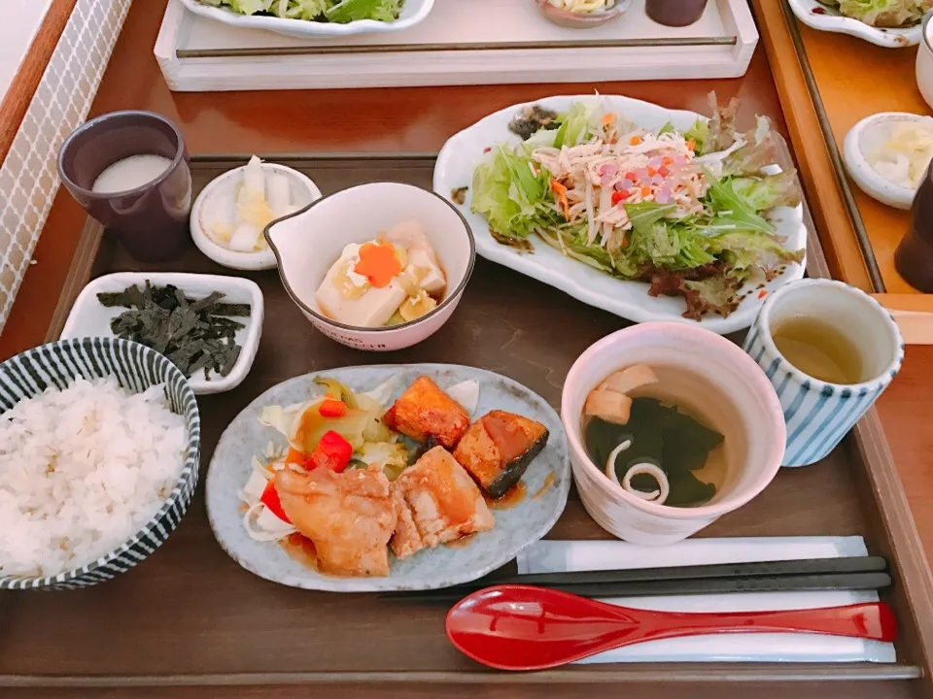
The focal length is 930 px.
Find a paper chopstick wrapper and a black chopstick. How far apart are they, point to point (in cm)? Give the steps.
Paper chopstick wrapper: pixel (720, 601), depth: about 37.1 cm
Black chopstick: pixel (686, 588), depth: about 36.8 cm
Offset across the image: about 1.5 cm
Depth offset = 37.1 - 36.8 = 0.3 cm
Straight-line distance = sqrt(offset across the image^2 + depth offset^2) = sqrt(1.5^2 + 0.3^2) = 1.5 cm
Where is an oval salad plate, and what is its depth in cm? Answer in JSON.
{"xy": [576, 270], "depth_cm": 46.3}
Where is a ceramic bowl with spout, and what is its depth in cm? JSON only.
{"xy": [361, 226], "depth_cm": 46.0}
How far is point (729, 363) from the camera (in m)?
0.366
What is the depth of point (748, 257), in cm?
44.6
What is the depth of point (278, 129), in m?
0.550
